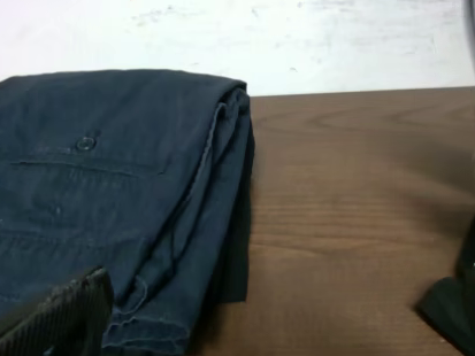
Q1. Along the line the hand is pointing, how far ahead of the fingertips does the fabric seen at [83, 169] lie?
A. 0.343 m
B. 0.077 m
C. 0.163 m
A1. C

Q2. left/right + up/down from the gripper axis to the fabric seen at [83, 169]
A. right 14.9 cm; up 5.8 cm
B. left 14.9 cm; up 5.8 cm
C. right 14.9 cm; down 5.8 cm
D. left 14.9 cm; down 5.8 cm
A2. D

